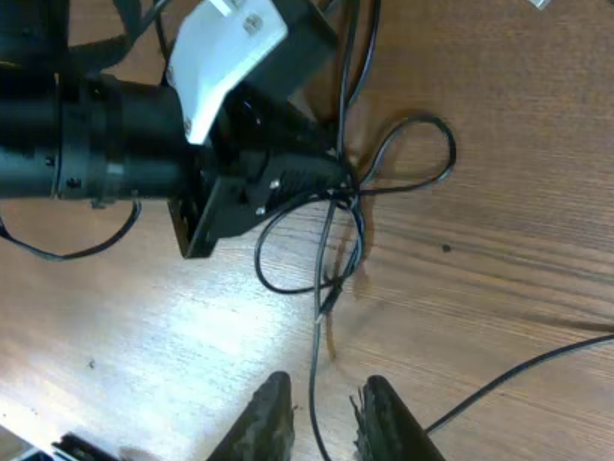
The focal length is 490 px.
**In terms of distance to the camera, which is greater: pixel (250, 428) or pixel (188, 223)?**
Pixel (188, 223).

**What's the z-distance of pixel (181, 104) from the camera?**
22.5 cm.

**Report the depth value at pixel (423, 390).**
33.1 cm.

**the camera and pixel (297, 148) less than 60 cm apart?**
Yes.

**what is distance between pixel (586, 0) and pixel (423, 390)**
24.9 cm.

